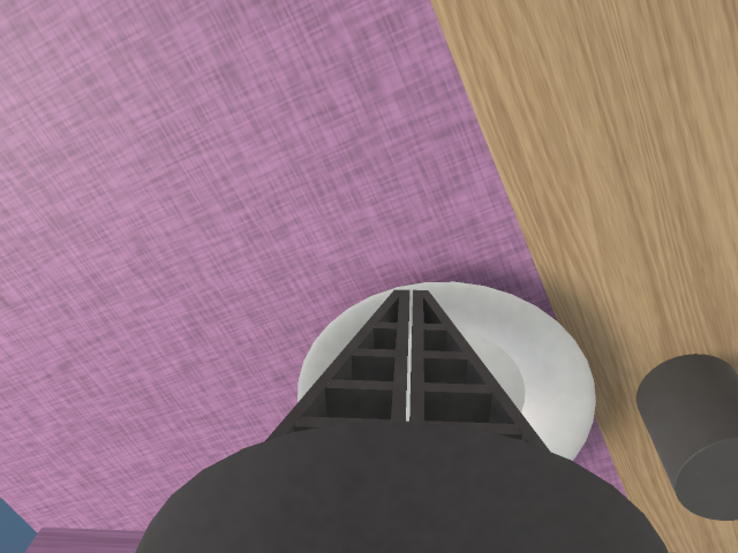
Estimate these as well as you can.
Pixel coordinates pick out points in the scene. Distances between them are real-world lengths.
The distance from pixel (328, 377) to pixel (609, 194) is 198 mm.
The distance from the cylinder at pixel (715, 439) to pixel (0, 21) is 368 mm.
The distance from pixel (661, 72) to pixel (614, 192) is 55 mm.
